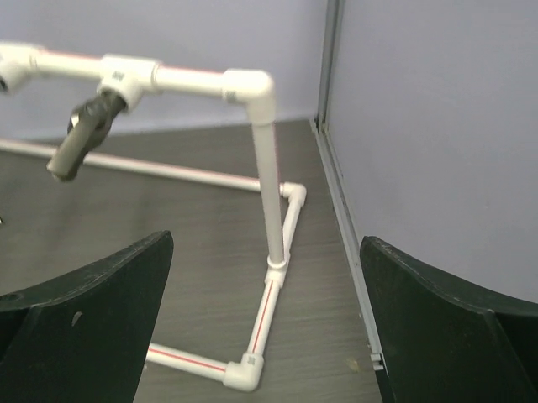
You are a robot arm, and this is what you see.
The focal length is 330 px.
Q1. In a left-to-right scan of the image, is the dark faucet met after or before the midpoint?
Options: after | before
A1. before

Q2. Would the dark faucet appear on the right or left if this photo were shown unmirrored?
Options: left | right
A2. left

